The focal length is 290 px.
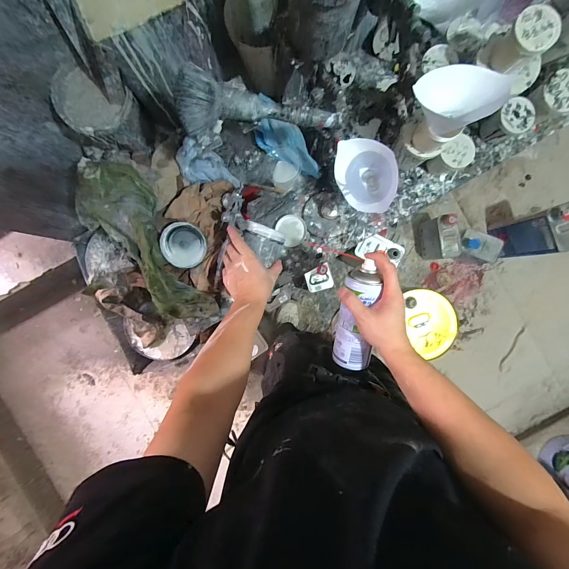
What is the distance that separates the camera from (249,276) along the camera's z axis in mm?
536

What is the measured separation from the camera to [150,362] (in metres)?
1.069

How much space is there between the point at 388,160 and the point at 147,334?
0.930 metres

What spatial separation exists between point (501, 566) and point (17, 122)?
90.6cm

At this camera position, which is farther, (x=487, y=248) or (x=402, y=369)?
(x=487, y=248)

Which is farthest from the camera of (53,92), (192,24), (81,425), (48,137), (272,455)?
(81,425)

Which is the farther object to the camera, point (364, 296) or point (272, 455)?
point (364, 296)

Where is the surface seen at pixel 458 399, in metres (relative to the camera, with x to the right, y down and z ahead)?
(0.221, 0.146, 0.368)

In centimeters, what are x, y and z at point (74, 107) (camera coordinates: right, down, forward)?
(-39.1, -32.9, 53.9)

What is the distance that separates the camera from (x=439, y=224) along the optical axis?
3.693 ft

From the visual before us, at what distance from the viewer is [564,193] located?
1209 mm

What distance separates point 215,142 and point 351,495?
0.464 m

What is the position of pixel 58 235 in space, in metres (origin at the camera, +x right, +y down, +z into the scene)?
(-0.747, -0.163, 0.958)

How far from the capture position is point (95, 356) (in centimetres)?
136.4

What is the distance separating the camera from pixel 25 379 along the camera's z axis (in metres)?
1.427

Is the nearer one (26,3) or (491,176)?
(26,3)

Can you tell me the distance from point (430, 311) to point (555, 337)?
25.44 inches

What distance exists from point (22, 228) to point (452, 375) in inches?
66.95

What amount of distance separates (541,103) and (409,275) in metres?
0.808

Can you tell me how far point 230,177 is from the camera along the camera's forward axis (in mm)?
626

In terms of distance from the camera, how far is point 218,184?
63.4 centimetres

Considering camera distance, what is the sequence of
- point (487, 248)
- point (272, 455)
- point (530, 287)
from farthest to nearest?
point (530, 287), point (487, 248), point (272, 455)

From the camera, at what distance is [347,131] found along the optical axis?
64.0 centimetres
